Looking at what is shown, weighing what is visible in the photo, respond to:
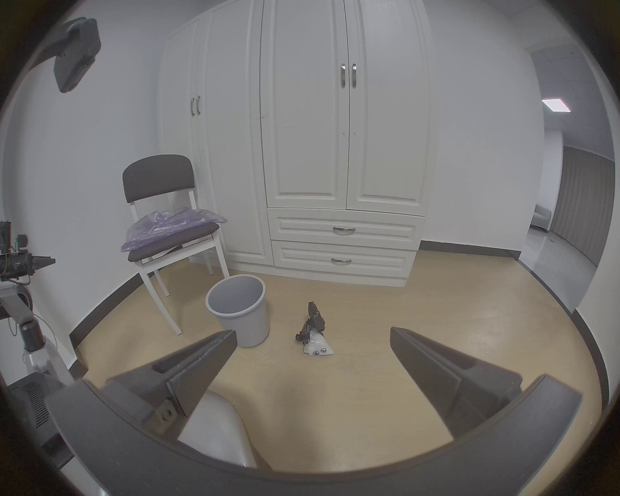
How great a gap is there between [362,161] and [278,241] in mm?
587

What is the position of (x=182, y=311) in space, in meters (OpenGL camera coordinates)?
(-0.699, -0.347, -0.752)

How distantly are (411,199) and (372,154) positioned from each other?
0.269 m

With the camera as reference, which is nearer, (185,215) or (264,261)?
(185,215)

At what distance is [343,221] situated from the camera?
31.20 inches

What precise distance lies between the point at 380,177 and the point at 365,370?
2.576ft

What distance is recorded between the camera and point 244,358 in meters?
0.569

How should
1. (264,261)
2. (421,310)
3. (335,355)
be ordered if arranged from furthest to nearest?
(264,261) > (421,310) > (335,355)

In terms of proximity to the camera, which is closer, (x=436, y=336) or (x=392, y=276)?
(x=436, y=336)

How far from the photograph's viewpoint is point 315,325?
1.850ft

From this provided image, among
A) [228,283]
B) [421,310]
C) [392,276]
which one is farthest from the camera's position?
[392,276]

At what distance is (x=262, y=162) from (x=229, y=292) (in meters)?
0.616

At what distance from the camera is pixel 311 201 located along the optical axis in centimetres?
78.5

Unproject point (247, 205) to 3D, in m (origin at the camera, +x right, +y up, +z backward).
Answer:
(-0.335, 0.234, -0.857)

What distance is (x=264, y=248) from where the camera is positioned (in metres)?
0.970

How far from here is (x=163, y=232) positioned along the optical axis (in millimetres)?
507

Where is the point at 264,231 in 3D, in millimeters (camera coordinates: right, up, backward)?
(-247, 96, -913)

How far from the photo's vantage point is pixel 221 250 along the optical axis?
713 millimetres

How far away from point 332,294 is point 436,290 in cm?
66.3

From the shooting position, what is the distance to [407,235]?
75.5 centimetres

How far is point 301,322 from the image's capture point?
2.418 ft

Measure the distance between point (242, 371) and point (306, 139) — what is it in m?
0.978
